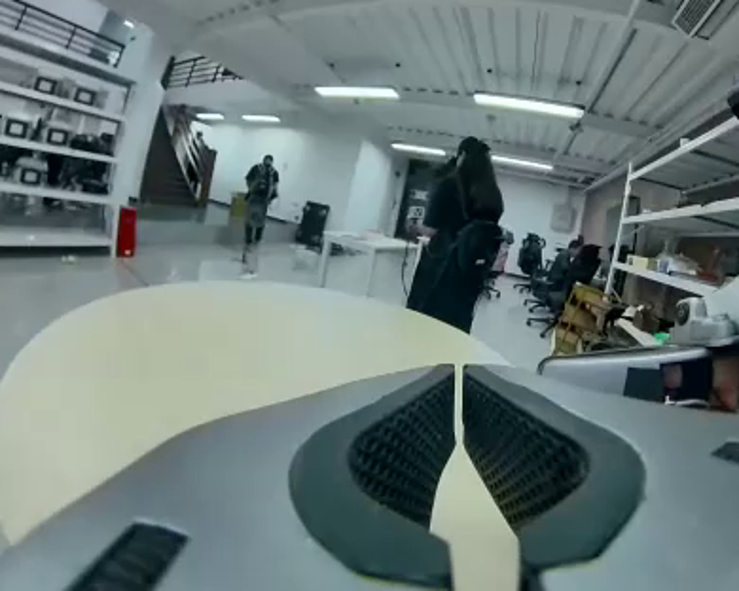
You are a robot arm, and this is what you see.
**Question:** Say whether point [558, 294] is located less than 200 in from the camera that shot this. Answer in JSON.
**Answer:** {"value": true}

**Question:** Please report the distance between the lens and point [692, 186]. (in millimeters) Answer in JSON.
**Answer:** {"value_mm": 1358}

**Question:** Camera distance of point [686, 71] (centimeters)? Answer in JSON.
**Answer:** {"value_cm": 95.9}

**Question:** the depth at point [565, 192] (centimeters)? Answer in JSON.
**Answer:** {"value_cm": 379.0}

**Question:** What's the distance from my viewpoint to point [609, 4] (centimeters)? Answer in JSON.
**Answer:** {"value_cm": 78.5}

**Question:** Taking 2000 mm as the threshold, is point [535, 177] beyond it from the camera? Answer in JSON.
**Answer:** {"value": true}

